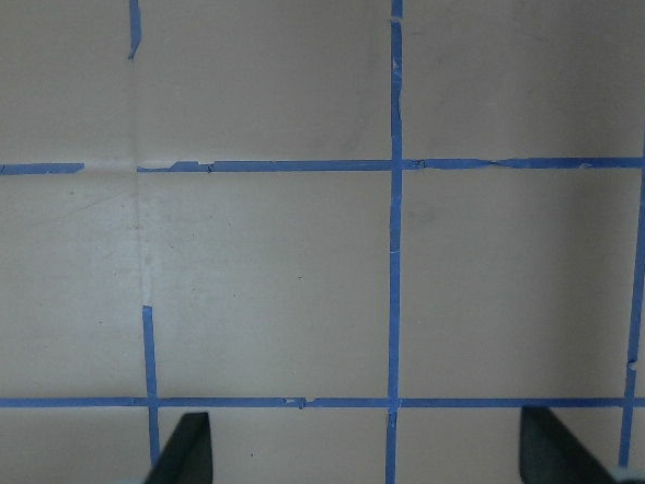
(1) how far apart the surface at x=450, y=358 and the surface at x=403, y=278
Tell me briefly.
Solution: 9.5cm
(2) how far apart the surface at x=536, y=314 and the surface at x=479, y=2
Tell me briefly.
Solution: 30.3cm
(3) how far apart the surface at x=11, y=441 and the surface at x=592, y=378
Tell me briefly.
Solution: 60.7cm
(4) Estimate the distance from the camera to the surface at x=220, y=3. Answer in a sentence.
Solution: I'd estimate 47.0cm.
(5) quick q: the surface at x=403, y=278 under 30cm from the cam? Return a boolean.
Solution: false
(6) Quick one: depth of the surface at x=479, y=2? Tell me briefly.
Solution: 46.4cm or so.
